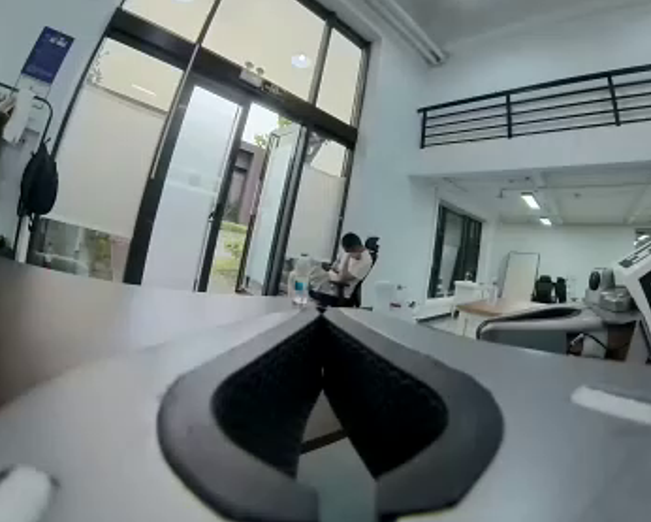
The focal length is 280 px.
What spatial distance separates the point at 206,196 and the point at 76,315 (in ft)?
9.572

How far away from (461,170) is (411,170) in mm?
1059

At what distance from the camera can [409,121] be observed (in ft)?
16.920

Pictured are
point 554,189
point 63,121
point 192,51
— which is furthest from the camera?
point 554,189

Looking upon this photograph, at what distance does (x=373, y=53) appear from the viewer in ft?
14.574

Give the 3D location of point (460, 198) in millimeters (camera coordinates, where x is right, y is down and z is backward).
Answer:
(3659, -1527, -7193)

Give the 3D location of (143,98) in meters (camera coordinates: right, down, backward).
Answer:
(-2.045, -1.646, -2.455)

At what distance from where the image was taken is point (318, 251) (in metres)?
4.561

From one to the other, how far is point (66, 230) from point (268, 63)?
3291 millimetres

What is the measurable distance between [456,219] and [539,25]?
547.4cm

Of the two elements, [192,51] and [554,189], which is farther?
[554,189]

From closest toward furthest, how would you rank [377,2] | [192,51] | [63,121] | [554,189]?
1. [63,121]
2. [192,51]
3. [377,2]
4. [554,189]

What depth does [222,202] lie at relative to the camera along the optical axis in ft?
11.058

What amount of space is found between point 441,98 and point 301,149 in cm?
346.8

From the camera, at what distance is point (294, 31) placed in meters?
3.426

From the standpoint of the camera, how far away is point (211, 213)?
3.341 m

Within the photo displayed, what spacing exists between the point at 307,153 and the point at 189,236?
211.5cm

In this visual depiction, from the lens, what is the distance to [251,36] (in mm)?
3011

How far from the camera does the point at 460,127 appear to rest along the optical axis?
4774mm

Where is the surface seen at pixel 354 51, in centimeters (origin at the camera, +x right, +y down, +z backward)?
(57.9, -390.3, -438.5)

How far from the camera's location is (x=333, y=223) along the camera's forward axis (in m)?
4.690

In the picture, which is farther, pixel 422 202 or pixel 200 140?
pixel 422 202
